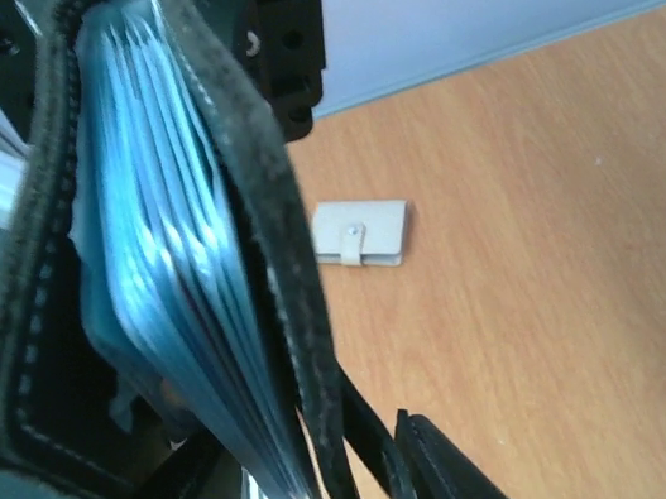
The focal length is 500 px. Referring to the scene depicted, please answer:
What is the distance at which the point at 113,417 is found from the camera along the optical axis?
64 mm

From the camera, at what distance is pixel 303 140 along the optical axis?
66.9 centimetres

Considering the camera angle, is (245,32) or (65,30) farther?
(245,32)

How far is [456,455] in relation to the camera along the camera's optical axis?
0.073m

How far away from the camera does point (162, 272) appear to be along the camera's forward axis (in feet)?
0.168

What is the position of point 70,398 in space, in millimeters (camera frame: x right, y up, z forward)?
(-31, -17, 56)

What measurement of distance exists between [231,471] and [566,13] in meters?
0.789

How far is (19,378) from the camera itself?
4.8cm

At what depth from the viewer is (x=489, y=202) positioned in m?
0.543

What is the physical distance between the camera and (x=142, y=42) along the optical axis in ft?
0.213

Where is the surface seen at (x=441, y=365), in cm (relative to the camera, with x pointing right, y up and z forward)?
(10.1, -10.8, 46.1)

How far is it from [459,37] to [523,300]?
40.6 centimetres

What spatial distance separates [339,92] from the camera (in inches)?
29.06

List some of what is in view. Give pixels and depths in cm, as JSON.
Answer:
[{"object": "small pale beige case", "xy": [357, 234], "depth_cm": 54.2}]

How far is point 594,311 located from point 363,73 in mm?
448

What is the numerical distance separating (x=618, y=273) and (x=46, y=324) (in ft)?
1.670

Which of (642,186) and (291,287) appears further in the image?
(642,186)
